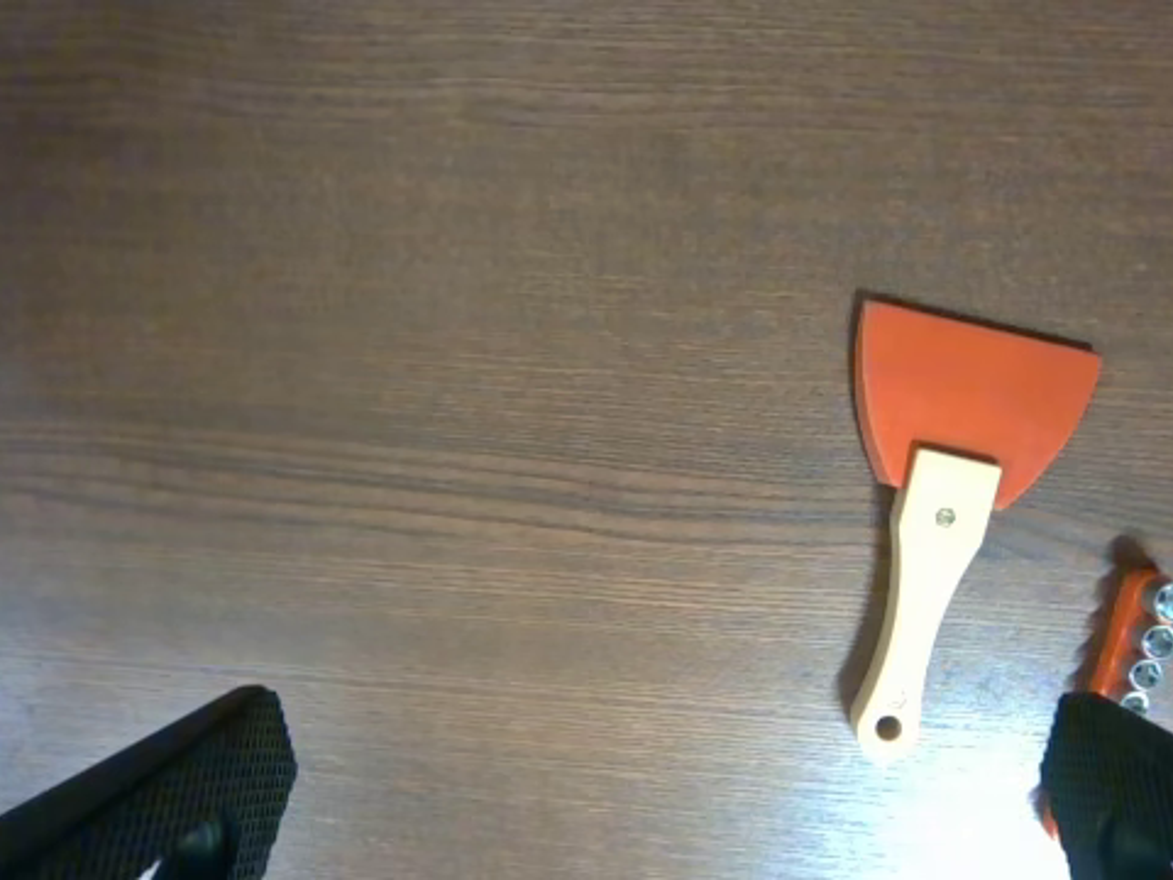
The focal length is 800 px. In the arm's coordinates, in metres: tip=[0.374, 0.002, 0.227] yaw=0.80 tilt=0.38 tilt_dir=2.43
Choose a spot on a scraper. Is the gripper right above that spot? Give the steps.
Scraper: at (951, 490)
Spot straight below the gripper: (676, 495)
Error right in the picture ≈ 0.108 m
Error up in the picture ≈ 0.005 m
Picture right, in the arm's axes = (cos(yaw), sin(yaw)) = (cos(0.80), sin(0.80)) = (0.697, 0.717)
Picture up, in the arm's axes = (-sin(yaw), cos(yaw)) = (-0.717, 0.697)
Move = error right * picture right + error up * picture up = 0.108 * (0.697, 0.717) + 0.005 * (-0.717, 0.697) = (0.072, 0.081) m
New position = tip + move = (0.374, 0.002) + (0.072, 0.081) = (0.446, 0.083) m
Length of the move = sqrt(0.072^2 + 0.081^2) = 0.108 m
Lined up (within 0.02 m)? 0.108 >= 0.02, so no
